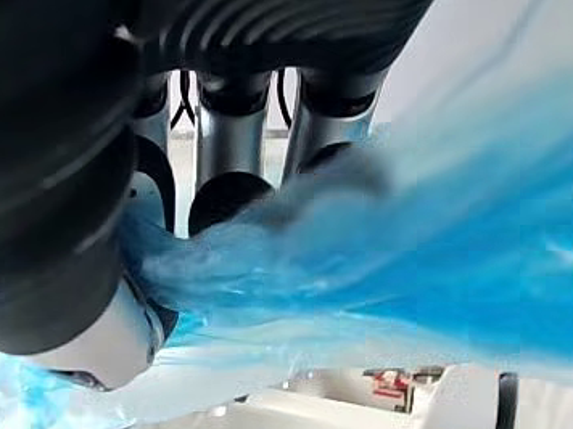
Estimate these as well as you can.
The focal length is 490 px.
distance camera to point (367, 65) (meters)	0.098
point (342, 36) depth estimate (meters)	0.084
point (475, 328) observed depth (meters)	0.103
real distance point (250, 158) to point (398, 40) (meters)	0.052
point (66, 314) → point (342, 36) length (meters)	0.062
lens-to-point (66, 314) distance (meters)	0.064
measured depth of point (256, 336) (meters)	0.112
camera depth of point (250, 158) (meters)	0.135
